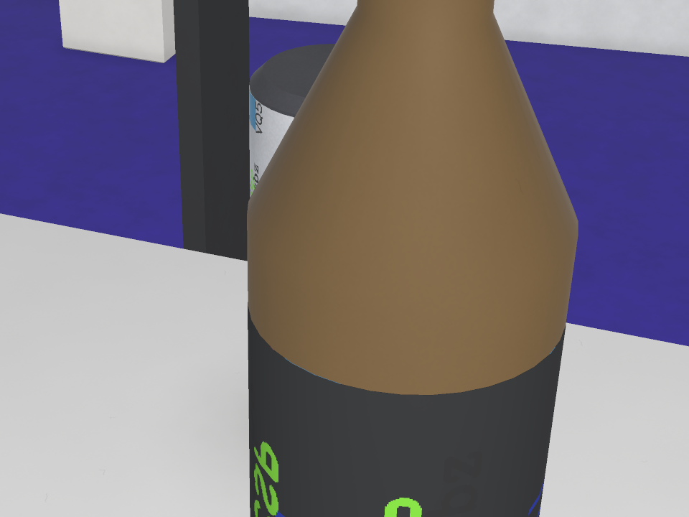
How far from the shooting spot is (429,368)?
0.243 metres

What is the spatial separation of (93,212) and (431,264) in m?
2.013

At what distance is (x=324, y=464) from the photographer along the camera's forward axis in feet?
0.855

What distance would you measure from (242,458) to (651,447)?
0.142 metres

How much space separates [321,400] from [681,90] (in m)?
2.625

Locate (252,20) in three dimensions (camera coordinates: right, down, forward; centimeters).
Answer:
(-22.1, -57.1, 304.4)

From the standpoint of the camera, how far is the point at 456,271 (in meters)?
0.235

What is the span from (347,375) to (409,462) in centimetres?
2.3

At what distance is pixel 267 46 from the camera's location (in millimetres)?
2901

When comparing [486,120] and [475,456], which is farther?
[475,456]

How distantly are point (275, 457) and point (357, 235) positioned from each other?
0.201 feet

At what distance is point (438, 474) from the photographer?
0.257m

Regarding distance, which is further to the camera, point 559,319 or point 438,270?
point 559,319

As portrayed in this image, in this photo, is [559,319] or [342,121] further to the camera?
[559,319]

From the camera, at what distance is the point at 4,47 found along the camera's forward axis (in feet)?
9.352

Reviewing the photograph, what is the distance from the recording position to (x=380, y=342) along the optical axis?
241mm

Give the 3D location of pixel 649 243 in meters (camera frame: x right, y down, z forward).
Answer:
(0.519, -0.025, 2.157)

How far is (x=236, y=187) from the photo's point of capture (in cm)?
161.8

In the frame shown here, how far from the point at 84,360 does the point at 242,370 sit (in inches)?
2.37

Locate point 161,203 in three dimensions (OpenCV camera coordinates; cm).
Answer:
(-32.1, -9.7, 223.2)

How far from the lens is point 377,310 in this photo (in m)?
0.237
